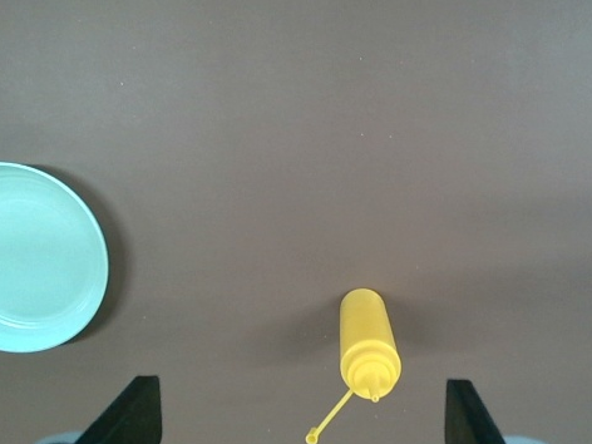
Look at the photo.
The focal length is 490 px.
Operator: what's the side-to-side gap from the fingers to the yellow squeeze bottle
Give it in cm. Tell me briefly.
Robot: 3.7 centimetres to the right.
Operator: How far must the end effector move forward until its tips are level with the yellow squeeze bottle? Give it in cm. Tell me briefly.
Robot: 20.3 centimetres along the approach axis.
